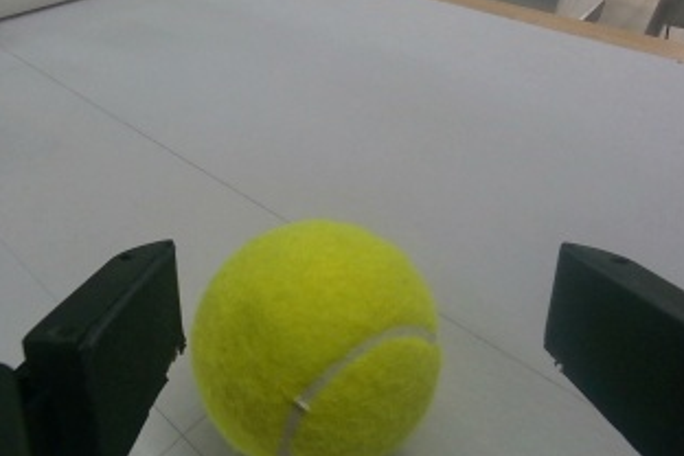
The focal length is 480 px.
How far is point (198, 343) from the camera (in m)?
0.12
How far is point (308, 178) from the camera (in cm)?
23.9
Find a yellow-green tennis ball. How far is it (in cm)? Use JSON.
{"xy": [314, 349], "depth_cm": 10.7}
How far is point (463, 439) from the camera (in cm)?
14.6
